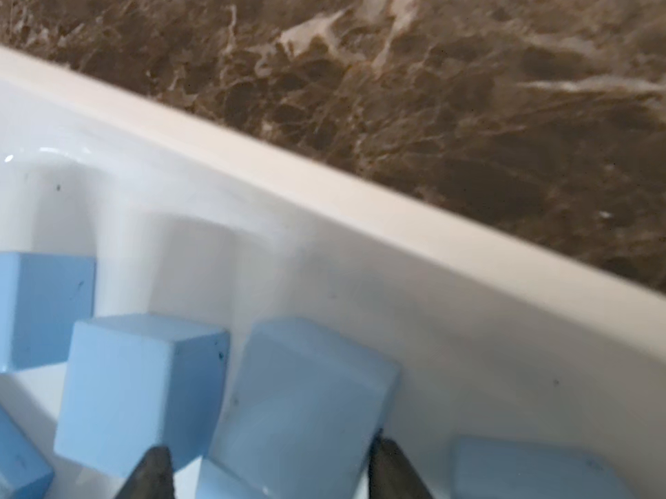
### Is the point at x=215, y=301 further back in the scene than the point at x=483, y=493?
Yes

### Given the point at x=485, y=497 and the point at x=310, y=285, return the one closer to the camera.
The point at x=485, y=497

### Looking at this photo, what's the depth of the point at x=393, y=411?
12.0 centimetres

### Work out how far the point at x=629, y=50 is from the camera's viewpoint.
11.5 centimetres

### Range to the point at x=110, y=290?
14.0 centimetres

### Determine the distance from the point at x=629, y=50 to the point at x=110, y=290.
15.2 centimetres

